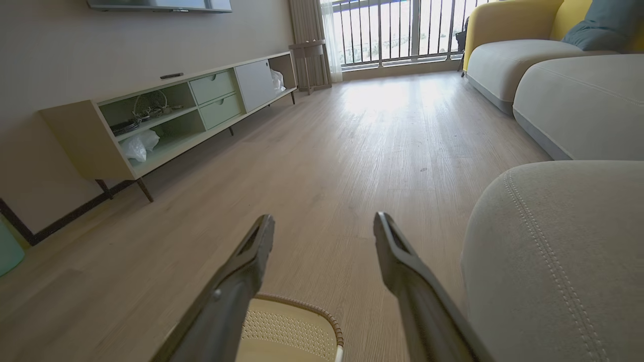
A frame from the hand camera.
[request] What's the distance to the spot at (109,219) from the camera position in metres? Format: JSON
[reply] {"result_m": 1.13}
[request] What distance is the spot at (499,56) from the camera at in metres? Format: JSON
[reply] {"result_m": 1.42}
[request] So how far away from us is the spot at (245,132) in this picture in metres? Format: JSON
[reply] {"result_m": 1.98}
[request] What depth would a depth sensor at the camera report for the spot at (108,198) in metres? Format: JSON
[reply] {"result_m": 1.32}
